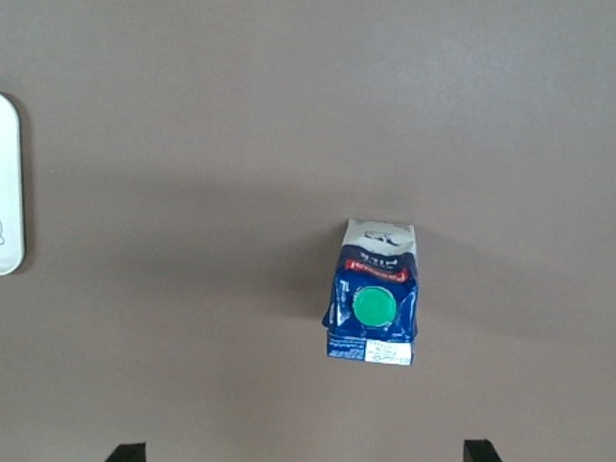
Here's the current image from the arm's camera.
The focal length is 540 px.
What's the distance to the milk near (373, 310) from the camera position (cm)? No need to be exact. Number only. 42
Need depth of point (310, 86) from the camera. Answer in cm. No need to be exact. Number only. 59
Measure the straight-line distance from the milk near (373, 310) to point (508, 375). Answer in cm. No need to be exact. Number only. 31
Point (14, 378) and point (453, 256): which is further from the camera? point (14, 378)
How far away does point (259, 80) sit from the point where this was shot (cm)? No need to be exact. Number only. 60
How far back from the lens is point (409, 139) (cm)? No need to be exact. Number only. 59
